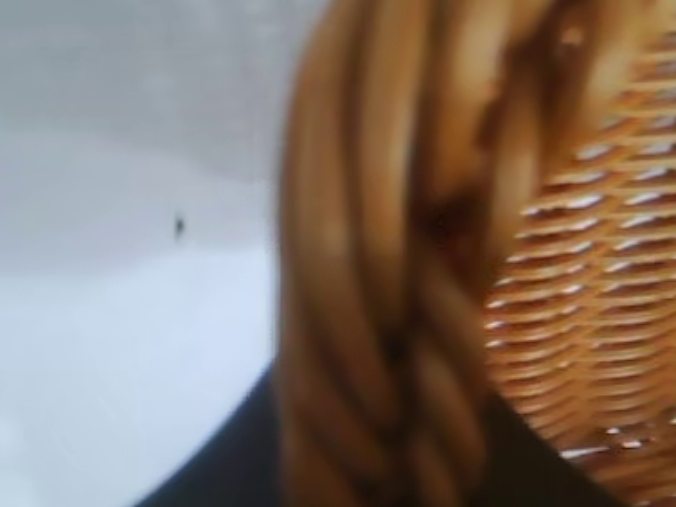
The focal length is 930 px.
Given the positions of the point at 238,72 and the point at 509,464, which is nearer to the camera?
the point at 509,464

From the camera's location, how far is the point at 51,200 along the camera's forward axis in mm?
183

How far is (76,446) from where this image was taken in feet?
0.695

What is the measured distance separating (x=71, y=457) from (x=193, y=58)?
0.313ft

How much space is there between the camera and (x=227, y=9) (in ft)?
0.567

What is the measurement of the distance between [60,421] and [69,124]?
69mm

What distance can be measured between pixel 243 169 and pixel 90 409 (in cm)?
6.4

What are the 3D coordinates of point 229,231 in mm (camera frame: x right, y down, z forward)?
(-23, -5, 196)

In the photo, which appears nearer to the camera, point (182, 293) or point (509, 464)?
point (509, 464)

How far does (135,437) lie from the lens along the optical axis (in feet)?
0.706

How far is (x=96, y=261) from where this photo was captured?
19.3 centimetres

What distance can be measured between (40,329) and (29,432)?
26mm

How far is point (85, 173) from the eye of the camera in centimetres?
18.1

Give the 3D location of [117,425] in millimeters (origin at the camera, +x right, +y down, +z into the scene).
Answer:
(-49, 38, 212)

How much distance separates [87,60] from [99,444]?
0.089m

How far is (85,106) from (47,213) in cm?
2.3

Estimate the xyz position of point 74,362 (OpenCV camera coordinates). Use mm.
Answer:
(-56, 23, 202)

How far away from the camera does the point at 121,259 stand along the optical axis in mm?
194

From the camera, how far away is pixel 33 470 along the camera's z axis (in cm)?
21.2

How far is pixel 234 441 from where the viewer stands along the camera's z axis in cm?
9.2
